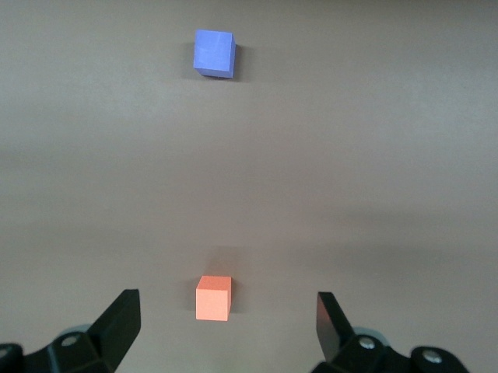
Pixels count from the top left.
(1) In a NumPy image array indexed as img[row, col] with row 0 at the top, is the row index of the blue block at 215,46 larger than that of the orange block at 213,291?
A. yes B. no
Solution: B
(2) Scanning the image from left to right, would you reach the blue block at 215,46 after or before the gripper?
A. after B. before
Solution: B
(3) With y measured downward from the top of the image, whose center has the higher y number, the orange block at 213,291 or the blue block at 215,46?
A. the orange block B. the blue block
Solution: A
